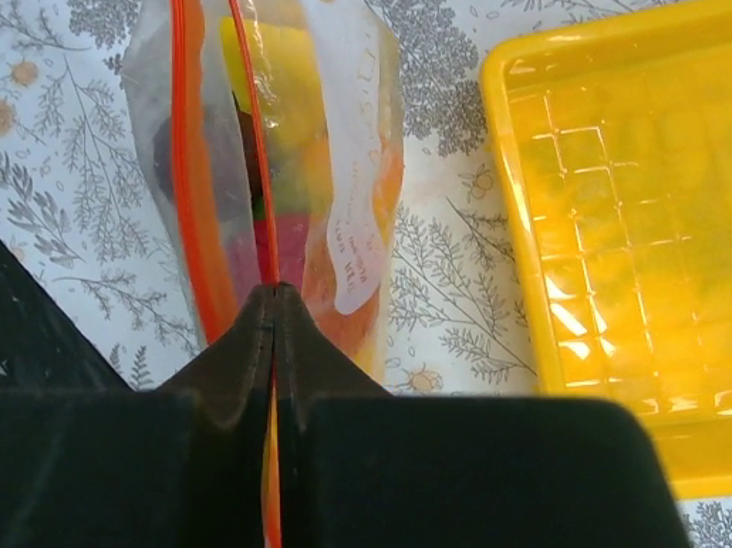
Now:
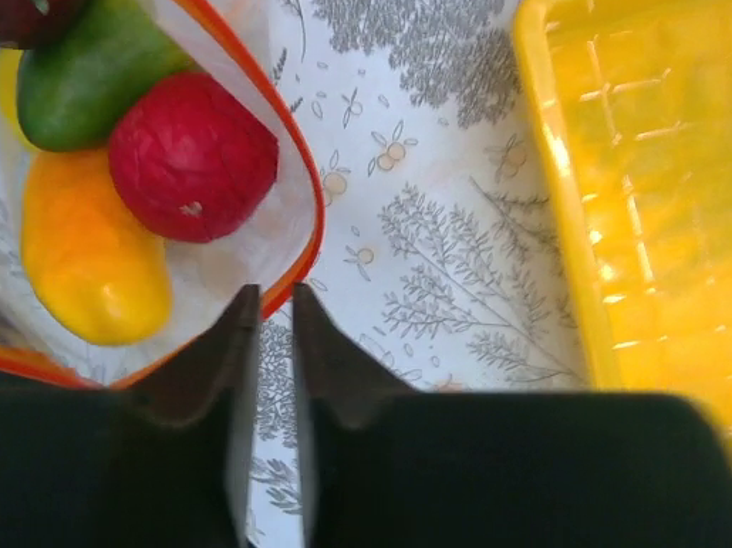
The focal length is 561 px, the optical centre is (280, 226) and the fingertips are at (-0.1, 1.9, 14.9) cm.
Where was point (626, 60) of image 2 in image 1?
[570, 110]
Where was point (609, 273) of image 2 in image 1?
[555, 281]
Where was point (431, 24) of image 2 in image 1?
[419, 74]
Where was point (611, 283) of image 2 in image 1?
[557, 290]
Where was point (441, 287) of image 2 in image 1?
[419, 287]
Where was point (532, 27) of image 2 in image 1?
[494, 78]
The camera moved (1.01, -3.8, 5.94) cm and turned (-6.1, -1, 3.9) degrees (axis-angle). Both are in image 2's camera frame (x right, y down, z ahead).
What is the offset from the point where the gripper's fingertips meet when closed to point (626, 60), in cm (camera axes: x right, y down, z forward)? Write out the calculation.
In image 1: (570, 110)
Lens distortion: small
Corrected for the turn = (570, 110) rotated by (6.1, 1, -3.9) degrees = (581, 24)
Disparity in x = 581 - 626 = -45 px
Pixels from centre = 581 - 280 = 301 px
Depth = (focal length * move right - pixels from centre * move ahead) / disparity = (561 * 1.01 - 301 * 5.94) / (-45) = (566.61 - 1787.94) / (-45) = -1221.33 / (-45) = 27.1 cm
Right of the camera ~ 16.9 cm
Down from the camera ~ -8.1 cm
Offset = (right, down, depth) - fingertips = (16.9, -8.1, 27.1) - (-0.1, 1.9, 14.9) = (17.0, -10.0, 12.2) cm
Would closing now pinch that exact spot? no
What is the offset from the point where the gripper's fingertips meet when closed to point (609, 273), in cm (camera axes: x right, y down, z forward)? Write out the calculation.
In image 1: (555, 281)
Lens distortion: small
Corrected for the turn = (555, 281) rotated by (6.1, 1, -3.9) degrees = (567, 202)
Disparity in y = 202 - 273 = -71 px
Pixels from centre = 202 - 226 = -24 px
Depth = (focal length * move down - pixels from centre * move ahead) / disparity = (561 * (-3.8) - (-24) * 5.94) / (-71) = (-2131.8 - (-142.56)) / (-71) = -1989.24 / (-71) = 28.0 cm
Right of the camera ~ 16.6 cm
Down from the camera ~ 2.4 cm
Offset = (right, down, depth) - fingertips = (16.6, 2.4, 28.0) - (-0.1, 1.9, 14.9) = (16.7, 0.5, 13.1) cm
Would closing now pinch that exact spot? no
